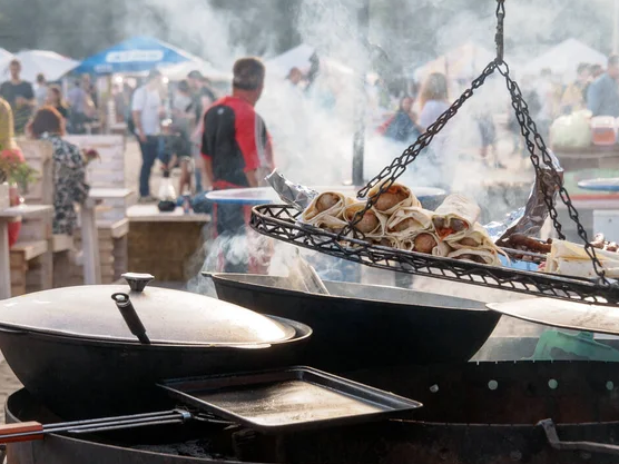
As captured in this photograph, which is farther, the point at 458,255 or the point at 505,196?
the point at 505,196

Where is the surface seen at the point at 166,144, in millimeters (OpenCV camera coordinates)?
(-2152, -1323, 14831)

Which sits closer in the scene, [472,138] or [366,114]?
[366,114]

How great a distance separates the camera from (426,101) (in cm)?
856

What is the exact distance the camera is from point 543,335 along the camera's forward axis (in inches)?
119

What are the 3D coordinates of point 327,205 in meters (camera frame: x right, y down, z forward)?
(0.04, -0.06, 2.24)

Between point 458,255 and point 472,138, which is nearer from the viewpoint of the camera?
point 458,255

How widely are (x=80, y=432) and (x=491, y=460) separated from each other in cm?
87

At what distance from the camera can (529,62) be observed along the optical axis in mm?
11117

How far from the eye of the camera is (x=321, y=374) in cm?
207

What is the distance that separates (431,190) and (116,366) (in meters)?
3.54

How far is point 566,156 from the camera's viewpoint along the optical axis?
8.71 m

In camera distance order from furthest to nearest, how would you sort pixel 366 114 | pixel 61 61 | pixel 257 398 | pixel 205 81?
pixel 61 61 → pixel 205 81 → pixel 366 114 → pixel 257 398

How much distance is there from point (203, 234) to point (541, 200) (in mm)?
6115

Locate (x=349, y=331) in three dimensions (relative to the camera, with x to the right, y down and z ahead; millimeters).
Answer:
(98, 247, 2453)

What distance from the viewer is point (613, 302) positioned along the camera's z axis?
1.82m

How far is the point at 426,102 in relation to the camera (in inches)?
337

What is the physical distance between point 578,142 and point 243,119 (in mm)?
3448

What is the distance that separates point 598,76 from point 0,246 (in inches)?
263

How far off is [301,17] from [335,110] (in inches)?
33.4

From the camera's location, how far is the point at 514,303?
93.7 inches

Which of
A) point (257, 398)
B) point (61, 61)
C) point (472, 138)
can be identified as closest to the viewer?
point (257, 398)

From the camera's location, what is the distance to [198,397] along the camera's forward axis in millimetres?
1880
